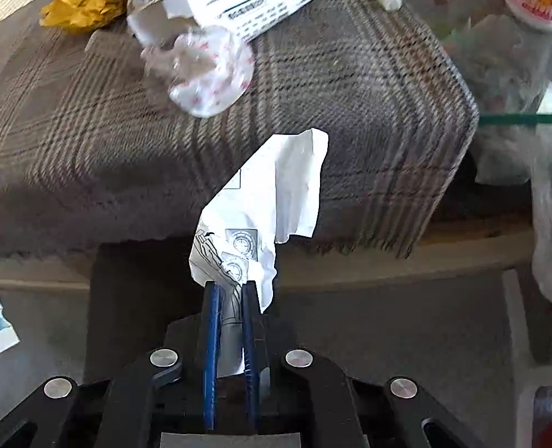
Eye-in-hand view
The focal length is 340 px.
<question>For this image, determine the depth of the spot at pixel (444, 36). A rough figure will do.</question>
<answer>12 inches.</answer>
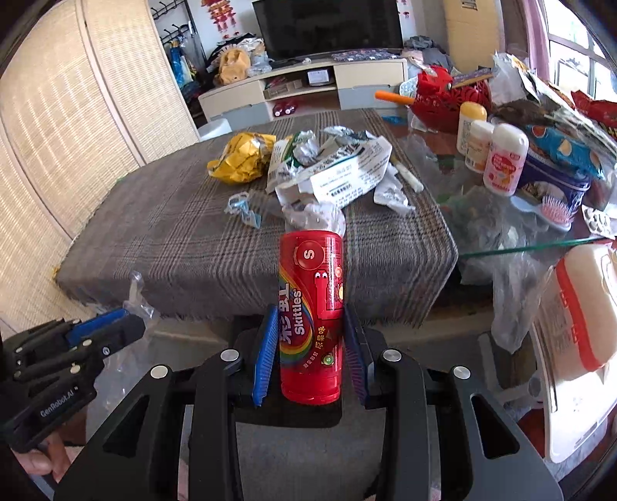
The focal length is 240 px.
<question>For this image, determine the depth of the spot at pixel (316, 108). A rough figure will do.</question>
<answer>59 inches.</answer>
